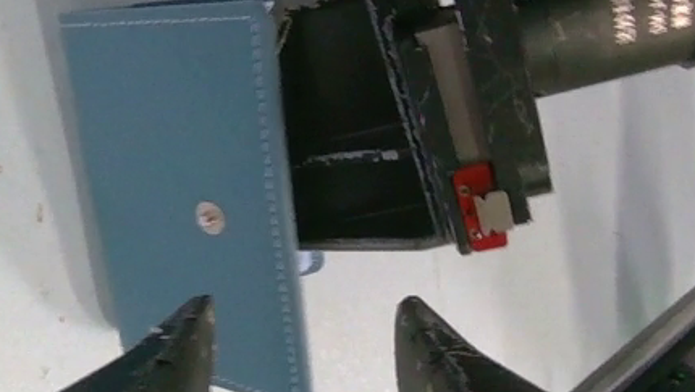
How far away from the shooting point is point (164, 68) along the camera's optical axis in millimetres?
172

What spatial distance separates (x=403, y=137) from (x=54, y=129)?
0.105m

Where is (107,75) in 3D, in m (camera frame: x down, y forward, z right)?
(-0.032, 0.185, -0.065)

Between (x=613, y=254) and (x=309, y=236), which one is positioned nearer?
(x=309, y=236)

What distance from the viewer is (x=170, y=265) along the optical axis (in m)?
0.195

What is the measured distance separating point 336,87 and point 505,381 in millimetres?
87

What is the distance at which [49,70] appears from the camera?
19.5 cm

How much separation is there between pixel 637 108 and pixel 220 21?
0.308 metres

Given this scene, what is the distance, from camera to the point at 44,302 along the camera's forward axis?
0.206 metres

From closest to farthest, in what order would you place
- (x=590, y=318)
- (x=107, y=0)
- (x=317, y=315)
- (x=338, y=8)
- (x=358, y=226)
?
(x=338, y=8) → (x=358, y=226) → (x=107, y=0) → (x=317, y=315) → (x=590, y=318)

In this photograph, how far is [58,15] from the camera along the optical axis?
7.66 inches

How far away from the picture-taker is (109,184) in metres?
0.199

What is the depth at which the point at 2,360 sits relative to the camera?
0.657ft

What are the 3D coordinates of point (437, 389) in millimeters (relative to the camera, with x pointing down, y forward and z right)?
(33, 117, 15)

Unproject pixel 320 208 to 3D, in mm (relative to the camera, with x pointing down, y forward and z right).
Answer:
(3, 178, -7)

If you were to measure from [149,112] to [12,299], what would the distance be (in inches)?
2.90

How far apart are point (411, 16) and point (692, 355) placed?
432 mm

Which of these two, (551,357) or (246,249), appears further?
(551,357)

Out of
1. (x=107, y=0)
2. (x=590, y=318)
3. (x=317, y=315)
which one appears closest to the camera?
(x=107, y=0)

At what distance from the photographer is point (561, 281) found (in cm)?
38.3

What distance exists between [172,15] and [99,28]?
1.12 inches

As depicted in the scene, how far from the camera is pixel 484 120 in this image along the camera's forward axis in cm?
13.7

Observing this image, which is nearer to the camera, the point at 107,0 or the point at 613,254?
the point at 107,0
